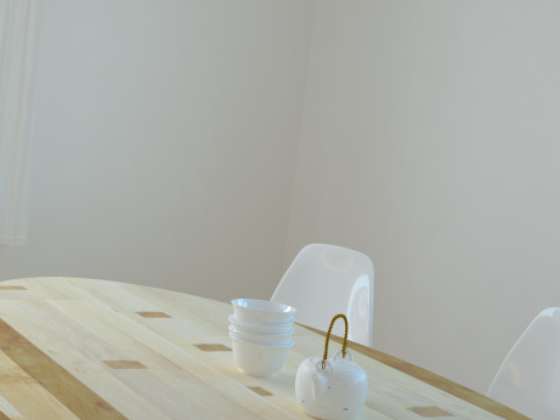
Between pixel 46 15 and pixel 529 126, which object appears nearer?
pixel 529 126

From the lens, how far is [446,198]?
14.2 ft

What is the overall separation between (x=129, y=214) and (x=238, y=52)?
0.90m

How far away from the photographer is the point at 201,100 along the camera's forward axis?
486 centimetres

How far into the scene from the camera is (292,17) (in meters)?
5.06

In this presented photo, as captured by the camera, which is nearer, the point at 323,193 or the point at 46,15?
the point at 46,15

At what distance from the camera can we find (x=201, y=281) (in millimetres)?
5015

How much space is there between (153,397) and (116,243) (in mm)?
2576

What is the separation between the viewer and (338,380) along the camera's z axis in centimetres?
222

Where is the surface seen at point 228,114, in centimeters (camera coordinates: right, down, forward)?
(-23, -44, 496)

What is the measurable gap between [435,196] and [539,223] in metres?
0.55

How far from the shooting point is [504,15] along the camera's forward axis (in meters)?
4.11

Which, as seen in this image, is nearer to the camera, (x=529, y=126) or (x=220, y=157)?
(x=529, y=126)

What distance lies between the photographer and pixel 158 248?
16.0 feet

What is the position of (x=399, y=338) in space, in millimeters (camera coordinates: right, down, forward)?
(479, 518, 4548)

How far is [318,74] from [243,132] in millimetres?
453

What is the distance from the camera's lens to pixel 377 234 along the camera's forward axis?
15.4 ft

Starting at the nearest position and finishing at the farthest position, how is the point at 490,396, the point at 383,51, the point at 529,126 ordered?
the point at 490,396
the point at 529,126
the point at 383,51

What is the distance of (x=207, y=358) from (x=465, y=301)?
186cm

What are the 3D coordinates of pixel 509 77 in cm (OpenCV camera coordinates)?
(85, -50, 409)

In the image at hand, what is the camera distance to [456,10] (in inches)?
170

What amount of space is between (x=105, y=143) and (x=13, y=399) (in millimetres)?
2665

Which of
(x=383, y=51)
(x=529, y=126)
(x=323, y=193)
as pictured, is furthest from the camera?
(x=323, y=193)
